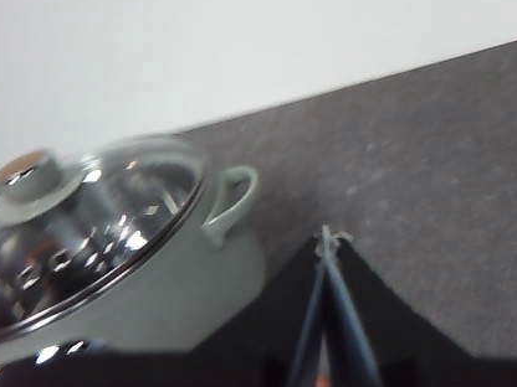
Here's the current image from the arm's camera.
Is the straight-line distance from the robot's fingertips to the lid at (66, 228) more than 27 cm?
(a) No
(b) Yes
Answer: b
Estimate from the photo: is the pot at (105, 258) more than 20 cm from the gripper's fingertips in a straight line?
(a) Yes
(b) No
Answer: a
